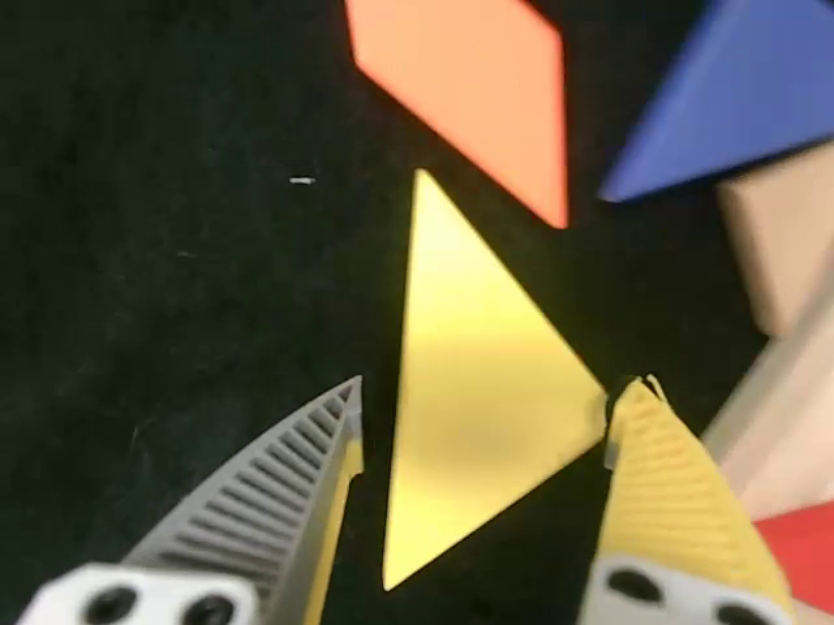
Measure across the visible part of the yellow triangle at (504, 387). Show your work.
True span: about 4.4 cm
Edges: (400, 379), (602, 396)
Apparent span = sqrt((602 - 400)^2 + (396 - 379)^2) = 203 px
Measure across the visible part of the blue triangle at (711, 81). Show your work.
True span: about 2.6 cm
Edges: (695, 29), (737, 165)
Apparent span = sqrt((737 - 695)^2 + (165 - 29)^2) = 142 px
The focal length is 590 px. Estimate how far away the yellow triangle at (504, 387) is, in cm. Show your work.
Depth = focal length * true span / apparent span = 590 * 4.4 / 203 = 12.8 cm
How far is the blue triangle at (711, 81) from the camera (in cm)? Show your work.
Depth = focal length * true span / apparent span = 590 * 2.6 / 142 = 10.8 cm
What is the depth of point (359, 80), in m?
0.109
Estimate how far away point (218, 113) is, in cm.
11.0
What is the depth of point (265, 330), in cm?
12.3
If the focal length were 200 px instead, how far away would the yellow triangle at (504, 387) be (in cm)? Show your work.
Depth = focal length * true span / apparent span = 200 * 4.4 / 203 = 4.3 cm
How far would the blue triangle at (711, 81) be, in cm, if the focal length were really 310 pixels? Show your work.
Depth = focal length * true span / apparent span = 310 * 2.6 / 142 = 5.7 cm
